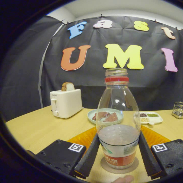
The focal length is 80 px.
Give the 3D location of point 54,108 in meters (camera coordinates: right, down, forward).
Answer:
(-0.227, 0.109, 0.441)

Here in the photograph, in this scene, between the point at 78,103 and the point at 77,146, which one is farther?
the point at 78,103

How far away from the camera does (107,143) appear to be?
3.23 inches

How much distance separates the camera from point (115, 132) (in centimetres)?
8.0

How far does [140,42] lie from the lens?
1.845 feet

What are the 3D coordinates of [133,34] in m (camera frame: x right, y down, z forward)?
(0.364, -0.729, 0.581)

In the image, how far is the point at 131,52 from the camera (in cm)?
59.8

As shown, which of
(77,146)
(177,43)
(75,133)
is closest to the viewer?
(77,146)

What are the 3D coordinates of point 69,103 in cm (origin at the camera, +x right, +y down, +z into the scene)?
(-13.3, 7.9, 46.6)

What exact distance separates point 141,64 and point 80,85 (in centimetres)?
58.1

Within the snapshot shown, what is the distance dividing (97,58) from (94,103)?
0.456m

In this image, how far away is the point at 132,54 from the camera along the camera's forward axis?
23.43 inches

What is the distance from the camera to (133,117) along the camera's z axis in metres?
0.080

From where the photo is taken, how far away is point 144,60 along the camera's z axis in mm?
558

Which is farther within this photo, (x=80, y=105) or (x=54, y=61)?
(x=54, y=61)

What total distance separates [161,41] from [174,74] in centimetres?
45.6

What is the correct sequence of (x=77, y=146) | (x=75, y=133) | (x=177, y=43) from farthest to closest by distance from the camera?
1. (x=177, y=43)
2. (x=75, y=133)
3. (x=77, y=146)

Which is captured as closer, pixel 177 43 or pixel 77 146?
pixel 77 146

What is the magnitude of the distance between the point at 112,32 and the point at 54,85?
903mm

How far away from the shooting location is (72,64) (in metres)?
0.769

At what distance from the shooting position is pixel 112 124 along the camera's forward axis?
8.2 cm

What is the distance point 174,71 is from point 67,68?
1066 millimetres

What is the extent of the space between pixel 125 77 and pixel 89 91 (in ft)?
2.045
